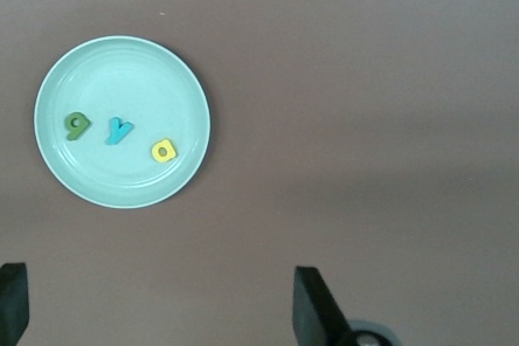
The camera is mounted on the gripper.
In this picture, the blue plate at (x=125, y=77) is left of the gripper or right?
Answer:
Pretty sure it's left.
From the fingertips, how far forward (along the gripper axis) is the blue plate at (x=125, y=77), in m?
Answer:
Estimated 0.36 meters.
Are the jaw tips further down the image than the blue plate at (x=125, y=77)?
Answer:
Yes.
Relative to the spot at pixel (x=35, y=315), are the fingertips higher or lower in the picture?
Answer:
In the picture, the fingertips appear higher than the spot at pixel (x=35, y=315).
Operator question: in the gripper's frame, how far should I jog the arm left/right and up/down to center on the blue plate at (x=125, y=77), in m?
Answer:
You'd move 0.06 meters left and 0.06 meters up.
